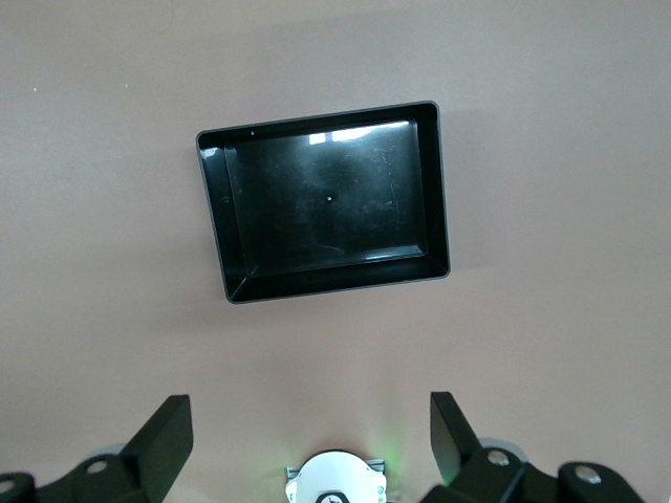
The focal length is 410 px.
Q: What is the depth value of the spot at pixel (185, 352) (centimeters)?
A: 69.6cm
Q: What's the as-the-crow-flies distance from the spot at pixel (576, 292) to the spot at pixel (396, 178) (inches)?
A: 14.0in
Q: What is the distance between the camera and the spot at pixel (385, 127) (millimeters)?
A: 613mm
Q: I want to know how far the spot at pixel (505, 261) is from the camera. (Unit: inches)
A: 25.9in
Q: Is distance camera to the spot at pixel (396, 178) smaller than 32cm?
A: no
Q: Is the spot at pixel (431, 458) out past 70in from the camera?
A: no
